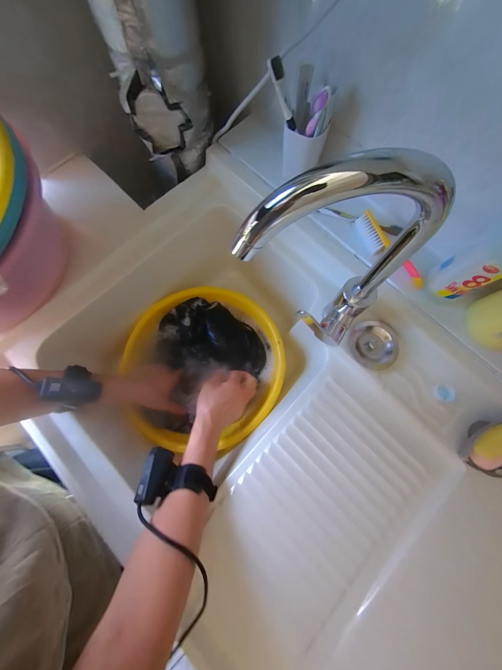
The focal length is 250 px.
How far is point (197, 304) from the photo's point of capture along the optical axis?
581 millimetres

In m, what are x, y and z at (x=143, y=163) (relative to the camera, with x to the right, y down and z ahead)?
(-0.285, -0.455, 0.655)

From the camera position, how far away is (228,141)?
0.50 metres

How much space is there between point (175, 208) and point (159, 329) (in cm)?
26.8

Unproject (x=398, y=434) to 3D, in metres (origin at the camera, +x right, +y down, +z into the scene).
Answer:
(0.247, 0.166, 0.411)

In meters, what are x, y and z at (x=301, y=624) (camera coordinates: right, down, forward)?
(0.071, 0.406, 0.346)

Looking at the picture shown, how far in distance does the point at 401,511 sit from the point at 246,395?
303 millimetres

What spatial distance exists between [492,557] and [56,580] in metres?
0.61

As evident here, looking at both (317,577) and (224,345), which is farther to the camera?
(224,345)

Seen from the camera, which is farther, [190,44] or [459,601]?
[459,601]

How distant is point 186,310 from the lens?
0.56 metres

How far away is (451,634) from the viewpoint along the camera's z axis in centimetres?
37.6

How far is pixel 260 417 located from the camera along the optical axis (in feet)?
1.60

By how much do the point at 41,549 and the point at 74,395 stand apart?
0.549ft

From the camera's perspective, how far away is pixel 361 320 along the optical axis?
17.35 inches

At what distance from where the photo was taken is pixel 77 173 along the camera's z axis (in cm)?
50.3

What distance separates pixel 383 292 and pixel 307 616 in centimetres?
49.6

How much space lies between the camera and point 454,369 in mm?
397

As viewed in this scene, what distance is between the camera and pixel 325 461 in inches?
16.14

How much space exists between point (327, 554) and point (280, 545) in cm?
7.1

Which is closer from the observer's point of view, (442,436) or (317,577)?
(317,577)
